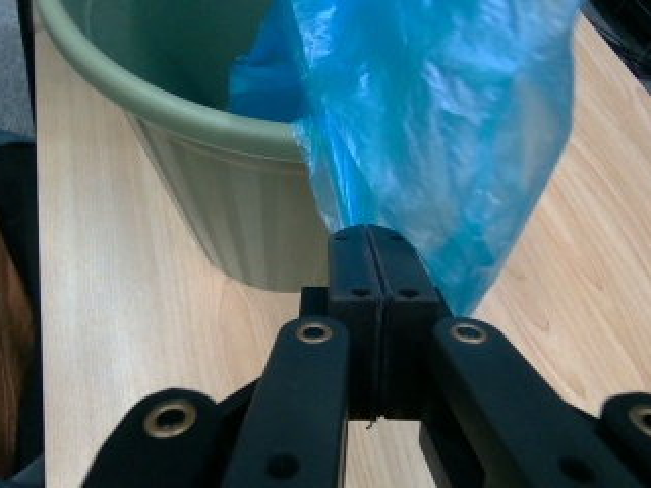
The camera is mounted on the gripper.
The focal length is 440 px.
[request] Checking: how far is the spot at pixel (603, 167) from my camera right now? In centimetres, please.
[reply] Approximately 41.7 centimetres.
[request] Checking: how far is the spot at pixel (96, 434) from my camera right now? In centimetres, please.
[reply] Approximately 26.8 centimetres.
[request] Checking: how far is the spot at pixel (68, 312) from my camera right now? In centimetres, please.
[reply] Approximately 30.1 centimetres.
